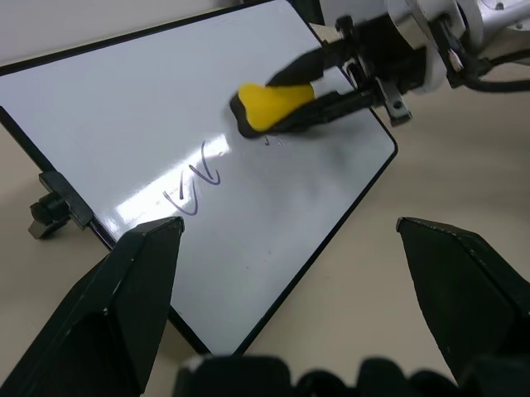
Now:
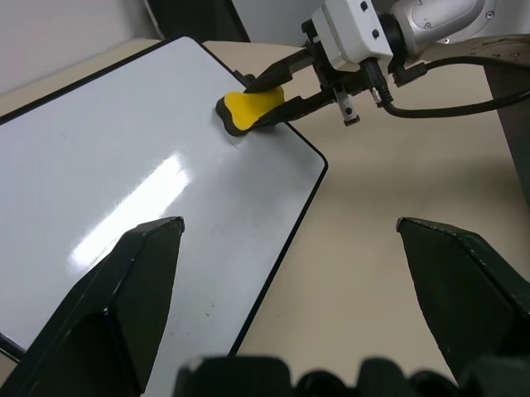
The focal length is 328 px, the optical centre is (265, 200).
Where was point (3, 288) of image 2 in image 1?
[92, 203]
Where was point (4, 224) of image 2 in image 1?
[101, 143]
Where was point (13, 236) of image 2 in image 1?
[107, 157]
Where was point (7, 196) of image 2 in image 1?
[107, 117]
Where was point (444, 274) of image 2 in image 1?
on the gripper
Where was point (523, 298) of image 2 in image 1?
on the gripper
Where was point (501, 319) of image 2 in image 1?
on the gripper
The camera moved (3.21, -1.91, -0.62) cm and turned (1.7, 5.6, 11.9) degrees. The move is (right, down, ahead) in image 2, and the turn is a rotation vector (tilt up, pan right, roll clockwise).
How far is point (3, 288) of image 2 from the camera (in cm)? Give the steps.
In image 1: (92, 203)
Lens distortion: small
Without the rotation = (92, 203) rotated by (-1.7, -5.6, -11.9) degrees = (54, 254)
Shift in x = 54 - 3 = 51 px
Pixels from centre = 54 - 265 = -211 px
Depth = (focal length * move right - pixels from centre * move ahead) / shift = (328 * 3.21 - (-211) * (-0.62)) / 51 = (1052.88 - 130.82) / 51 = 922.06 / 51 = 18.1 cm
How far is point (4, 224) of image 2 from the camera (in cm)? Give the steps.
In image 1: (101, 143)
Lens distortion: small
Without the rotation = (101, 143) rotated by (-1.7, -5.6, -11.9) degrees = (52, 190)
Shift in x = 52 - 4 = 48 px
Pixels from centre = 52 - 265 = -213 px
Depth = (focal length * move right - pixels from centre * move ahead) / shift = (328 * 3.21 - (-213) * (-0.62)) / 48 = (1052.88 - 132.06) / 48 = 920.82 / 48 = 19.2 cm
